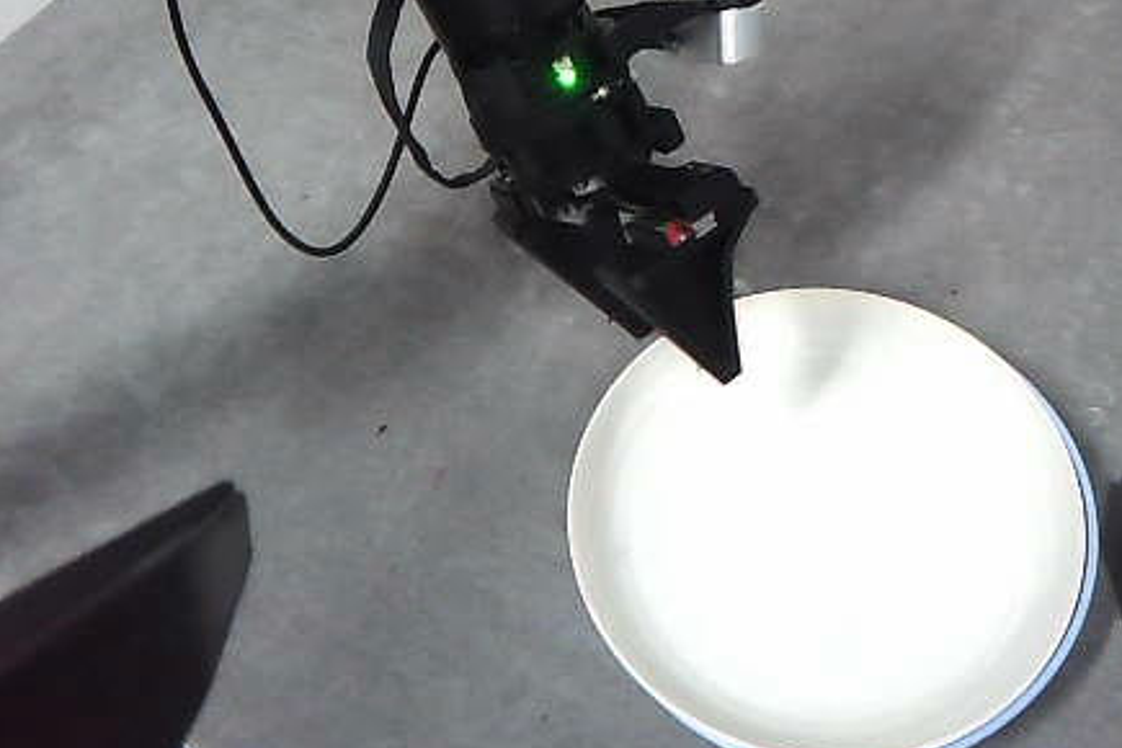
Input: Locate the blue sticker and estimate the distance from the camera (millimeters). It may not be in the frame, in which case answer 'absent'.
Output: absent
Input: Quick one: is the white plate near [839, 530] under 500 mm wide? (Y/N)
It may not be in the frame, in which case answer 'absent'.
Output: Y
